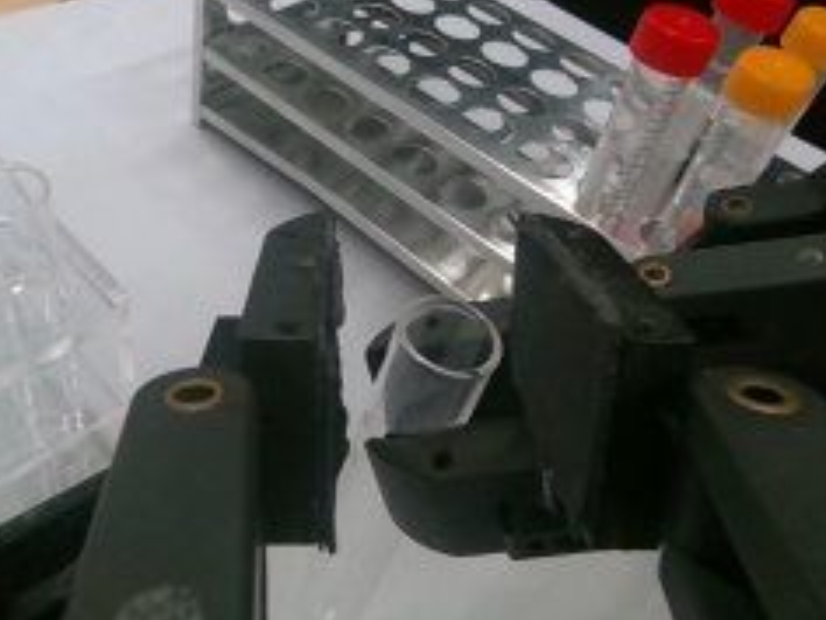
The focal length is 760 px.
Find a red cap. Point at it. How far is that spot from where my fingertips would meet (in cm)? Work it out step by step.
Where the fingertips would meet: at (417, 279), depth ≈ 11.2 cm
Red cap: at (677, 36), depth ≈ 19.3 cm
Ahead = object depth - fingertip depth = 19.3 - 11.2 = 8.1 cm
Right of the fingertips ≈ 7.4 cm
Down from the fingertips ≈ -6.1 cm
Straight-line distance = √(ahead² + right² + down²) = √(8.1² + 7.4² + (-6.1)²) = 12.6 cm
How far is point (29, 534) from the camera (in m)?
0.06
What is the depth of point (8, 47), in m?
0.37
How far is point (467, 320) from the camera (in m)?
0.13
